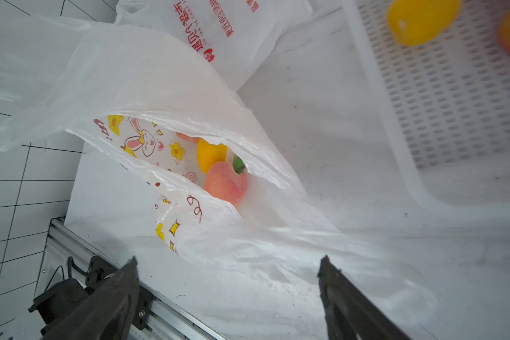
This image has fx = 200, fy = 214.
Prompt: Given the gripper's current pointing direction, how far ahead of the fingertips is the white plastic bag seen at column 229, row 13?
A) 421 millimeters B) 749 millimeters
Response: A

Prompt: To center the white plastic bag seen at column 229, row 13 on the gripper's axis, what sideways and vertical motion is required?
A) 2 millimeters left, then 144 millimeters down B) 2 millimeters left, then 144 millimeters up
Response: B

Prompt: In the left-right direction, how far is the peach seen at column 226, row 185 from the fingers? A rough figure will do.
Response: 7 millimeters left.

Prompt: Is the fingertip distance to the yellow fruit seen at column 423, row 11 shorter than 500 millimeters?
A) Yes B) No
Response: A

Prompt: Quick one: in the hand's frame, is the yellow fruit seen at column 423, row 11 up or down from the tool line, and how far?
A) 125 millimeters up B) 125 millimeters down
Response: A

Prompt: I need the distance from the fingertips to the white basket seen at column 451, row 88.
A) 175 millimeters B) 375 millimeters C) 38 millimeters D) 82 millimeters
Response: B

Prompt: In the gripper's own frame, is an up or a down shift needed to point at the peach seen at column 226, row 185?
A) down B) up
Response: A

